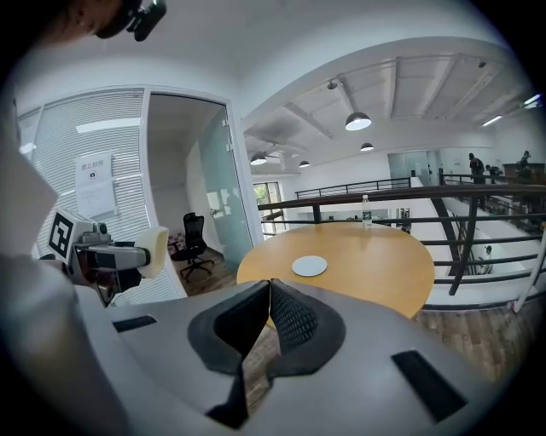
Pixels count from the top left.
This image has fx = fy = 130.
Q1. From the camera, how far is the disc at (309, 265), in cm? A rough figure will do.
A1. ~55 cm

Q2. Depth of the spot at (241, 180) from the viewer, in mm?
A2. ~1450 mm

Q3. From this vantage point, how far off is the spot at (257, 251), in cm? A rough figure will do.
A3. ~84 cm

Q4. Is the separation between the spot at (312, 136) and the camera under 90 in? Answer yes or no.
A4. no

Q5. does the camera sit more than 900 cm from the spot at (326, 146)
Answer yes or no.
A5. no

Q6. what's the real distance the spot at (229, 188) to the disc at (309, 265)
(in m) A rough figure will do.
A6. ~1.37 m

